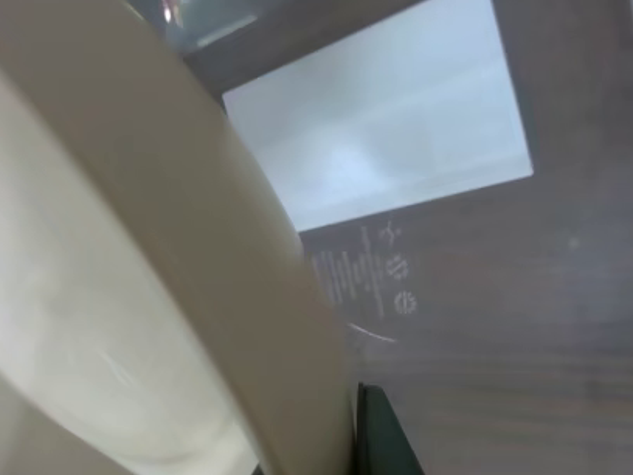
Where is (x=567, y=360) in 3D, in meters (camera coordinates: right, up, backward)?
(0.095, -0.047, -0.187)

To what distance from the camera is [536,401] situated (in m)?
0.20

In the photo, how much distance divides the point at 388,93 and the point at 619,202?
0.305ft

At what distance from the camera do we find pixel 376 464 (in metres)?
0.07

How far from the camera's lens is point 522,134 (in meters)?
0.18

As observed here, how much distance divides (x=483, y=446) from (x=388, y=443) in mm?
165

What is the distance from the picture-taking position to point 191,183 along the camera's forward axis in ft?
0.22

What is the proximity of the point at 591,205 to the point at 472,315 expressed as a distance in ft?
0.20

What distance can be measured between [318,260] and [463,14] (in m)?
0.12

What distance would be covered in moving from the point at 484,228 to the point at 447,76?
0.195ft

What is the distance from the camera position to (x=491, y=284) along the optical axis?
0.20 metres

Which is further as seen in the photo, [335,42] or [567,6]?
[335,42]

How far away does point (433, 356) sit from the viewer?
21.5cm

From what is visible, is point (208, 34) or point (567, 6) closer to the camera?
point (567, 6)

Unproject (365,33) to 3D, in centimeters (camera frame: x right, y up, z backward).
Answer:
(2.0, 8.2, -20.0)

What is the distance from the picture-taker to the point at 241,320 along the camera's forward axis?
0.209 ft

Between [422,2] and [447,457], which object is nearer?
[422,2]

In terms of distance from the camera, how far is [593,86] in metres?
0.17

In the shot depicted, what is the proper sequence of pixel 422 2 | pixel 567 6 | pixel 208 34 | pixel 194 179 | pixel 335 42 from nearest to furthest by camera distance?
pixel 194 179 < pixel 567 6 < pixel 422 2 < pixel 335 42 < pixel 208 34

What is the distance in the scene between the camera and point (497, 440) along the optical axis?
0.682 ft

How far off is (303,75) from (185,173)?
164mm

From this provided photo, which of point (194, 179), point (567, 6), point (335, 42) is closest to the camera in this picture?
point (194, 179)

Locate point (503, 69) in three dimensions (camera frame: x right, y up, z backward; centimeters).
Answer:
(6.7, 6.0, -17.7)
